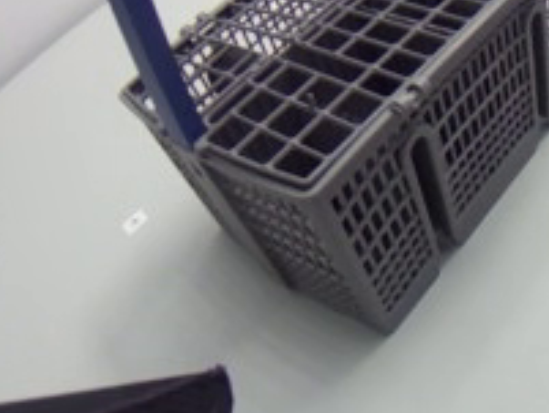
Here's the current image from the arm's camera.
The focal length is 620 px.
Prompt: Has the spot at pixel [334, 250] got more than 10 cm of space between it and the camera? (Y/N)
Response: Y

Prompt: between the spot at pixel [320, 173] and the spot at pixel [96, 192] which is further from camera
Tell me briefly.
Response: Looks like the spot at pixel [96, 192].

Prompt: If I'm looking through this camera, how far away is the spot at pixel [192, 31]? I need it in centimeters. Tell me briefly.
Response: Its depth is about 32.4 cm.

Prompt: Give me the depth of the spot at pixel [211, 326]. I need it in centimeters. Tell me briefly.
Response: Around 35.0 cm.

